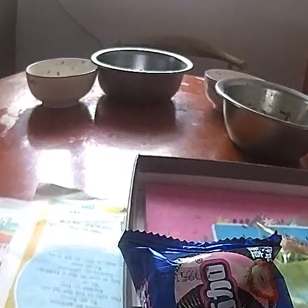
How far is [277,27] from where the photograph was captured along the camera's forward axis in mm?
1261

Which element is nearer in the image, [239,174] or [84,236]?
[84,236]

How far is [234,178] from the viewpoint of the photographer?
32.1 cm

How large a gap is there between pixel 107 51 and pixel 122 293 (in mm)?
459

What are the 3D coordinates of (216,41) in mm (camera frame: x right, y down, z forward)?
(235, -473, 1303)

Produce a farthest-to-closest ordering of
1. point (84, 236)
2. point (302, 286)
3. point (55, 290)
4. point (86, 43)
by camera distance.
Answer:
point (86, 43), point (84, 236), point (55, 290), point (302, 286)

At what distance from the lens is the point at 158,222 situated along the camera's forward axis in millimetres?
270

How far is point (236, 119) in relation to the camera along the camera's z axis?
40.1cm

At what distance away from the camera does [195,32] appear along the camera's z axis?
1289 mm

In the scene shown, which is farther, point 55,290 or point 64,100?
point 64,100

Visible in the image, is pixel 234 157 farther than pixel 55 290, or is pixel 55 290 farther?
pixel 234 157

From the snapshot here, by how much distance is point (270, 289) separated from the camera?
104 millimetres

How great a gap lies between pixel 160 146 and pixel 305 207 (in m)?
0.191

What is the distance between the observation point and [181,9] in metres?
1.246

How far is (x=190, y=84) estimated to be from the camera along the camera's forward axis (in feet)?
2.181

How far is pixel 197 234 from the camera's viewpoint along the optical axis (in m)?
0.264

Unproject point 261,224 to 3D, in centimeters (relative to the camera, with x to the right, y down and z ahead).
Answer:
(9.7, 6.3, 28.3)

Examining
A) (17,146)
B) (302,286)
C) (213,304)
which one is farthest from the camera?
(17,146)

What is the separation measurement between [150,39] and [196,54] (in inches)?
7.74

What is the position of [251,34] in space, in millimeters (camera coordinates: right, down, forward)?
(375, -516, 1283)

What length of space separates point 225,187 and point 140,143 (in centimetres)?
13.8

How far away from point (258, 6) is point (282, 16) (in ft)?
0.366

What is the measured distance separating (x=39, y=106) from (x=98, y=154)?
179mm
